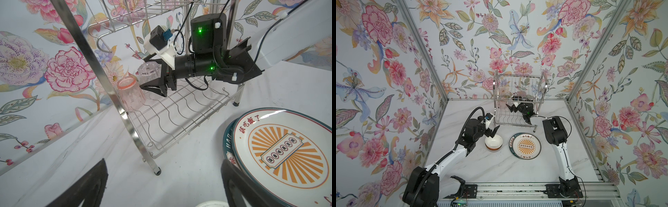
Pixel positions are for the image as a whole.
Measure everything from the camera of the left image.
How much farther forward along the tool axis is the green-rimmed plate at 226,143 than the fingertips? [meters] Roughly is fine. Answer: 0.14 meters
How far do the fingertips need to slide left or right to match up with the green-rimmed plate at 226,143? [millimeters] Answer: right 150 millimeters
